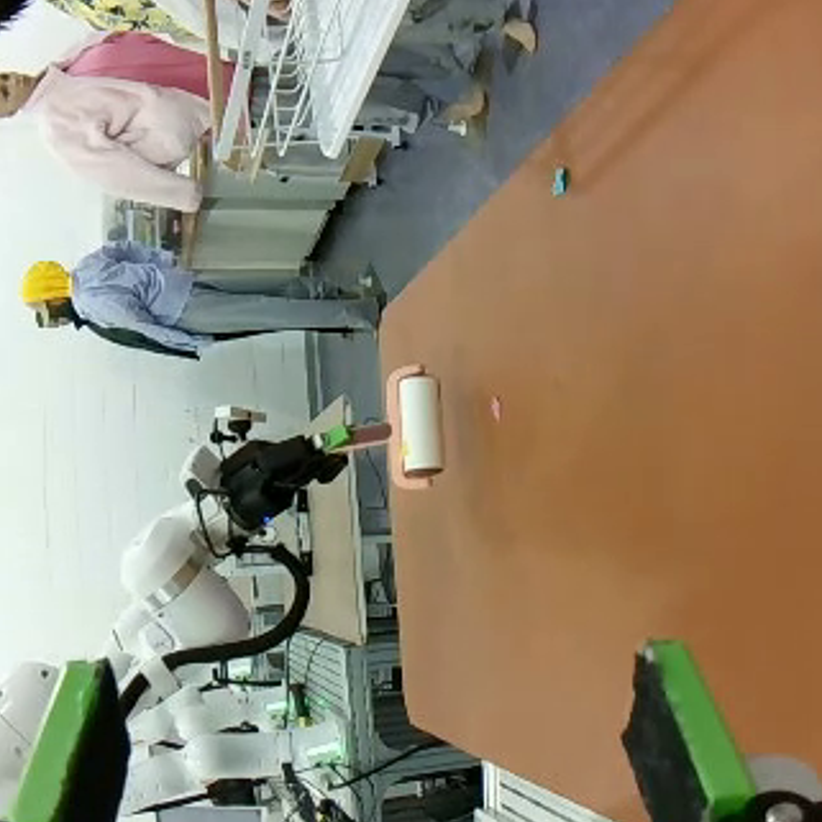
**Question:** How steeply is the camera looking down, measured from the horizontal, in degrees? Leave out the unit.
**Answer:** 17

